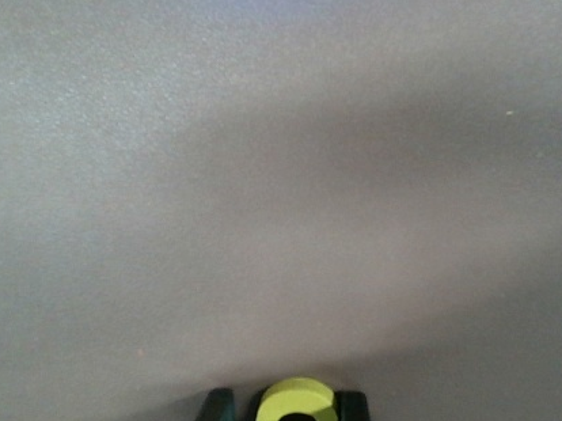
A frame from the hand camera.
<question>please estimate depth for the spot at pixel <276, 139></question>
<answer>Around 14.1 cm.</answer>
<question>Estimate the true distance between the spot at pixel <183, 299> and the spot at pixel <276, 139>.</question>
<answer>roughly 5.3 cm</answer>
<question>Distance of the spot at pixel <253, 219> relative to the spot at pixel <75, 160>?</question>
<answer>Roughly 5.1 cm.</answer>
